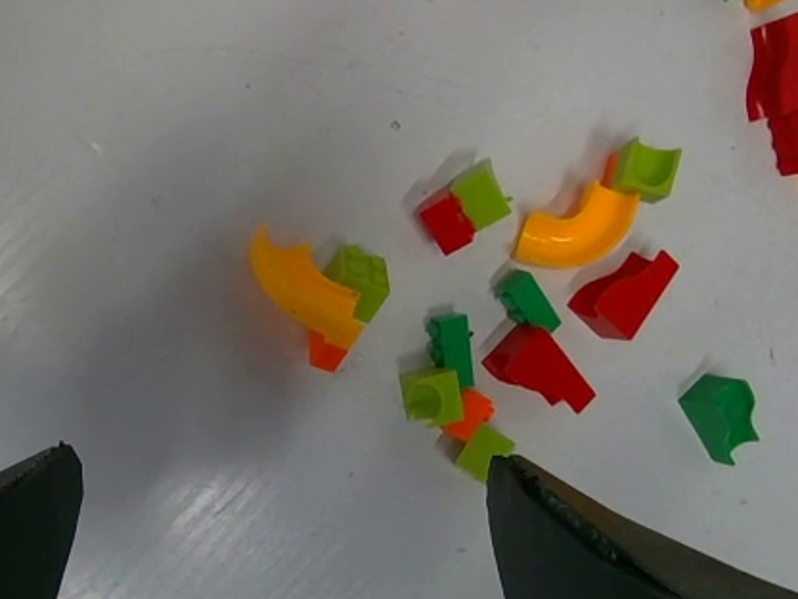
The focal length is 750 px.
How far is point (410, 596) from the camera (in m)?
0.254
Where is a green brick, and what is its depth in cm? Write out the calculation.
Location: (358, 268)
Edge pixels: (341, 247), (381, 305)
Size in the image = √((381 − 341)² + (305 − 247)²) = 70 px
Actual size ≈ 2.1 cm
Depth = focal length × actual size / size in the image = 750 × 2.1 / 70 = 22.5 cm
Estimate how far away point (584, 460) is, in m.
0.269
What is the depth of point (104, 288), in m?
0.212
